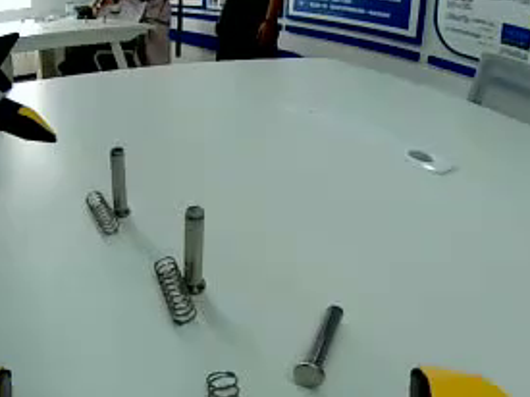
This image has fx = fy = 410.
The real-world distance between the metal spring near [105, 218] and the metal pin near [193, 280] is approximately 105 mm.
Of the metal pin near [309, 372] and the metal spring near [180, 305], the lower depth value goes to the metal pin.
